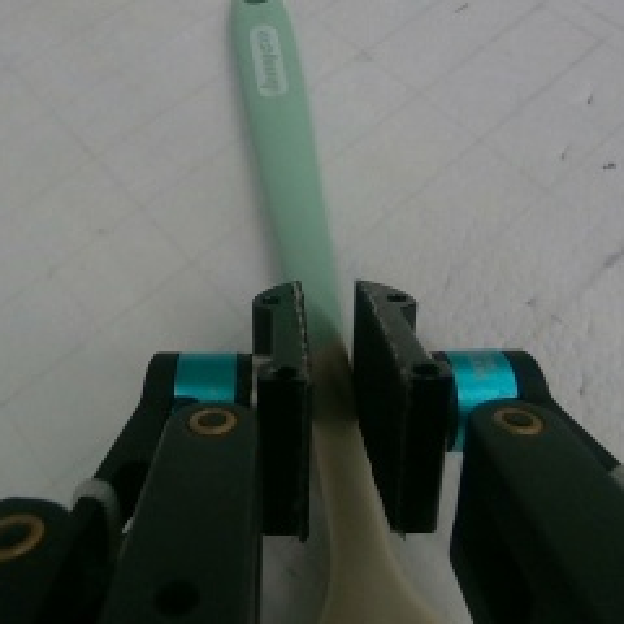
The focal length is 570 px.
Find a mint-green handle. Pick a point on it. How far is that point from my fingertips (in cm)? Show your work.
Where the fingertips would meet: pixel (314, 344), depth ≈ 11.2 cm
Mint-green handle: pixel (271, 81), depth ≈ 14.3 cm
Ahead = object depth - fingertip depth = 14.3 - 11.2 = 3.1 cm
Right of the fingertips ≈ -0.8 cm
Down from the fingertips ≈ -6.5 cm
Straight-line distance = sqrt(ahead^2 + right^2 + down^2) = sqrt(3.1^2 + (-0.8)^2 + (-6.5)^2) = 7.2 cm
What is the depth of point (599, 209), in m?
0.123
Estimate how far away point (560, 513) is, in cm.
5.2
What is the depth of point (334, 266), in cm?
12.0
